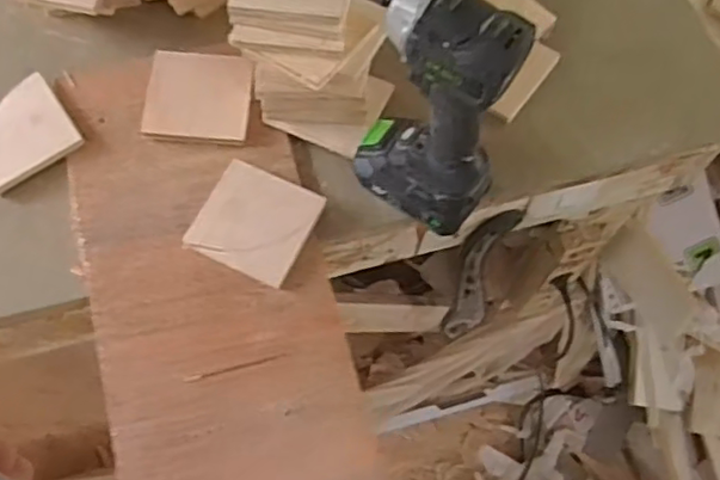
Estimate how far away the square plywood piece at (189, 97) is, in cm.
72.4
